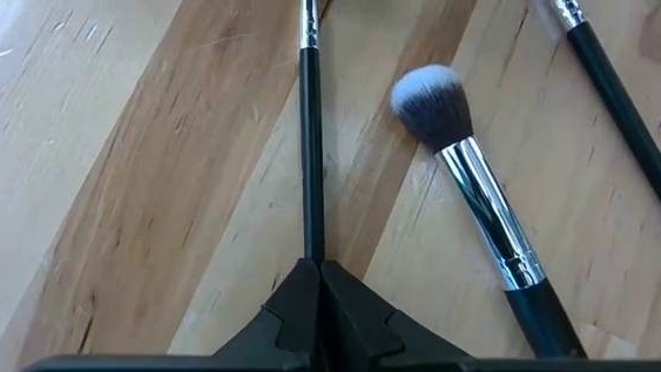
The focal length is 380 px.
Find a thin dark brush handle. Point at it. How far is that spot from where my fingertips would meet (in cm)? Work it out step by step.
Where the fingertips would meet: pixel (323, 281), depth ≈ 11.0 cm
Thin dark brush handle: pixel (539, 312), depth ≈ 9.7 cm
Ahead = object depth - fingertip depth = 9.7 - 11.0 = -1.3 cm
Right of the fingertips ≈ 5.4 cm
Down from the fingertips ≈ 0.6 cm
Straight-line distance = √(ahead² + right² + down²) = √((-1.3)² + 5.4² + 0.6²) = 5.6 cm
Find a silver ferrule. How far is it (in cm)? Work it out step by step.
Location: (464, 159)
Edges: (454, 143), (528, 286)
Apparent span = √((528 - 454)² + (286 - 143)²) = 161 px
Physical span ≈ 4.2 cm
Distance = focal length · physical span / apparent span = 380 · 4.2 / 161 = 9.9 cm
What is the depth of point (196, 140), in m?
0.097
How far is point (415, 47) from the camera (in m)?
0.102
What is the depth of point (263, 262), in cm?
9.6
